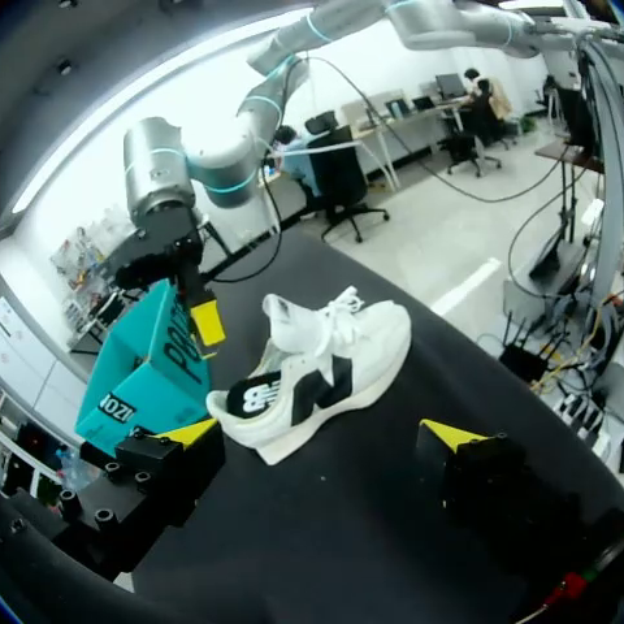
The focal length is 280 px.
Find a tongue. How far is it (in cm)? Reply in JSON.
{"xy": [297, 325], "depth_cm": 29.6}
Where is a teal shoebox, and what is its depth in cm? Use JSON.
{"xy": [148, 384], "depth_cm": 37.4}
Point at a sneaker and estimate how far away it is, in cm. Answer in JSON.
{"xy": [334, 358], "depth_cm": 32.7}
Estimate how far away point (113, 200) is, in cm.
222.6
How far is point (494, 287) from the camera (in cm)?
131.0
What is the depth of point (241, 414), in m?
0.309
